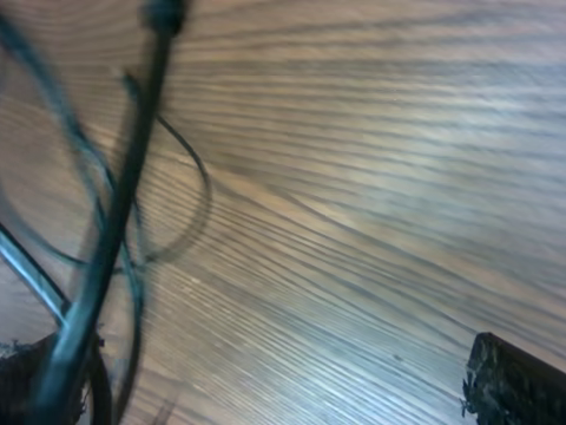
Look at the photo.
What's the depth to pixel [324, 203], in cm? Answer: 23.0 cm or so.
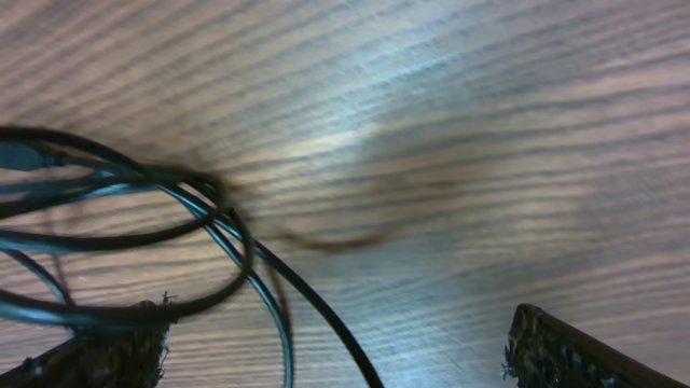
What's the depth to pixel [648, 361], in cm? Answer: 15.0 cm or so.
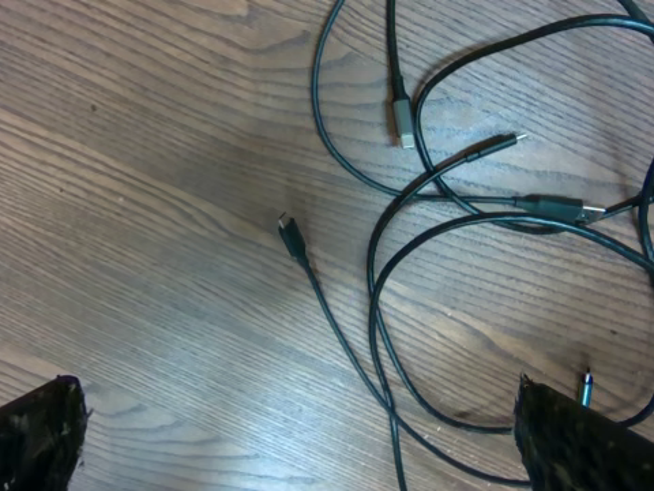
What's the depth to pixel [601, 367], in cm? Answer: 30.8 cm or so.
